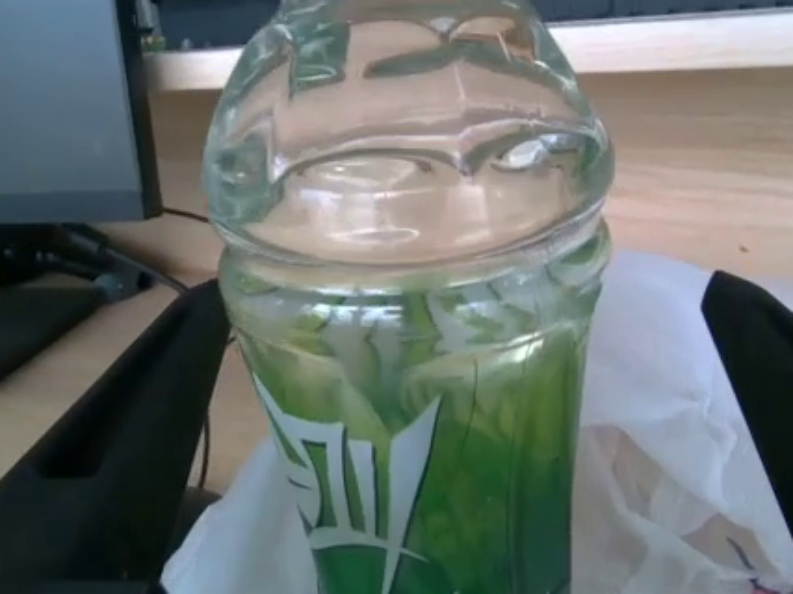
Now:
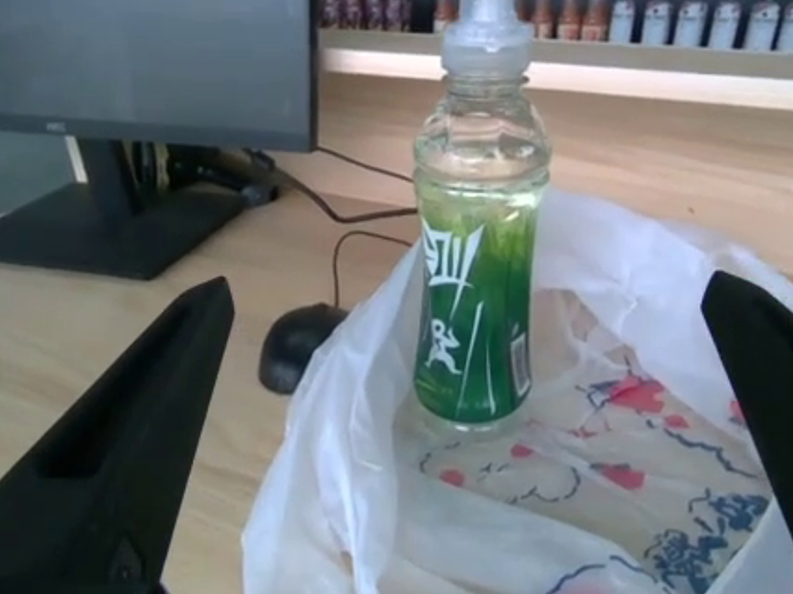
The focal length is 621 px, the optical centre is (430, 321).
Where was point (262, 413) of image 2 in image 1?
out of view
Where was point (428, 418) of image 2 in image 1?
out of view
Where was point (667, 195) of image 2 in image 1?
[709, 231]
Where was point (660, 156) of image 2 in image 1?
[693, 175]
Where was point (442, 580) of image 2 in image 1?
out of view
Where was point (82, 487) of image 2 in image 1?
on the gripper
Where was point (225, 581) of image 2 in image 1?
out of view
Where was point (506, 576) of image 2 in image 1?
out of view
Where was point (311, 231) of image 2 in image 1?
hidden
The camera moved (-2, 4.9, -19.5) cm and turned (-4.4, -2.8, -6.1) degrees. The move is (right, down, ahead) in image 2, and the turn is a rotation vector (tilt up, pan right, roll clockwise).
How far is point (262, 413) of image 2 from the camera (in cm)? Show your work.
Same point in image 1: out of view, so can't triangulate
Depth by eye ~ 38.9 cm
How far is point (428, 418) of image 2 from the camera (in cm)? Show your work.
Same point in image 1: out of view, so can't triangulate
Depth by eye ~ 35.7 cm
